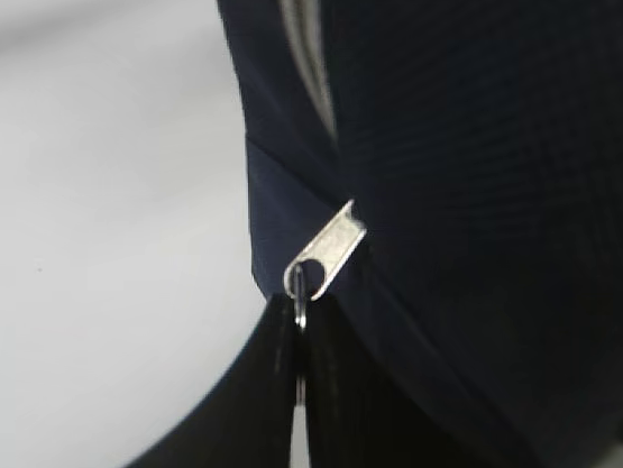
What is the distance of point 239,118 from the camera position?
1.003 ft

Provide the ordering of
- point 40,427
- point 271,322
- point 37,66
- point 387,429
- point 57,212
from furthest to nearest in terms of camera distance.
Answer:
point 37,66 > point 57,212 > point 40,427 > point 271,322 > point 387,429

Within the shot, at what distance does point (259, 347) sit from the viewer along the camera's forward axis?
9.4 cm

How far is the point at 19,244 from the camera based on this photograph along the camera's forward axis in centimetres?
25.9

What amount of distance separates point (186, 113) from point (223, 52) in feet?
0.204

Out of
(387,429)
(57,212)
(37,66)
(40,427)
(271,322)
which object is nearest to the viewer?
(387,429)

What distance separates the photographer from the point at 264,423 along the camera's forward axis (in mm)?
72

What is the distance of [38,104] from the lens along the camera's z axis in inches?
12.90

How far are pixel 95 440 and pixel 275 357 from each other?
0.139 metres

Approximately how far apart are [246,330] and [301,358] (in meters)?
0.124

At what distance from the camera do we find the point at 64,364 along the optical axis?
0.713 ft

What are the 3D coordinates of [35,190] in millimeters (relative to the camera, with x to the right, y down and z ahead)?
(-141, -22, 281)

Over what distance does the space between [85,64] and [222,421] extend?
33.6 centimetres

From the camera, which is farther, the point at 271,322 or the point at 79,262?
the point at 79,262

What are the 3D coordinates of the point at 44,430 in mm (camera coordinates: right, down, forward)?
(-96, 71, 201)

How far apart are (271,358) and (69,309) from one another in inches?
6.81

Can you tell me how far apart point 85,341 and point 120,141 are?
12.2cm

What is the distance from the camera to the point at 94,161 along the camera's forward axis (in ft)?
0.957

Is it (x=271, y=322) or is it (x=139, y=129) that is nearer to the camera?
(x=271, y=322)

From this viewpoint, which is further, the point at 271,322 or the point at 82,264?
the point at 82,264

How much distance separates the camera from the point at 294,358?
0.095m

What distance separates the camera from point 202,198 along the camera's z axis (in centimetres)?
26.9

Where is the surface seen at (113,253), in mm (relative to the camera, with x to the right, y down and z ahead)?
(-90, 9, 251)
